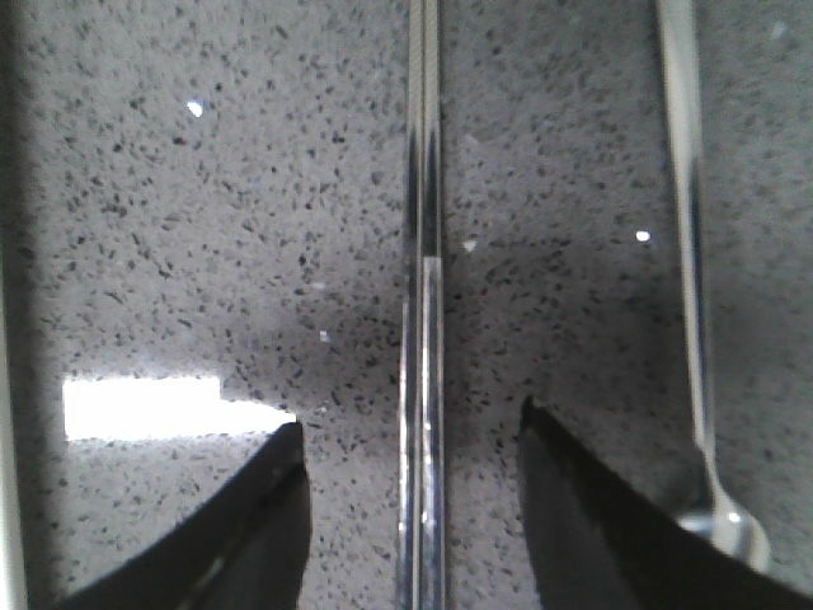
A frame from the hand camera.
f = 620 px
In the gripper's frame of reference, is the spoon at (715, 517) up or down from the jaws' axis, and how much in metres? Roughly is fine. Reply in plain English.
Target offset 0.05 metres down.

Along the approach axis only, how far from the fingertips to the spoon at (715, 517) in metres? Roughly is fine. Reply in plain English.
The spoon at (715, 517) is 0.04 metres ahead.

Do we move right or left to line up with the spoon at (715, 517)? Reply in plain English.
For the spoon at (715, 517), it's right.

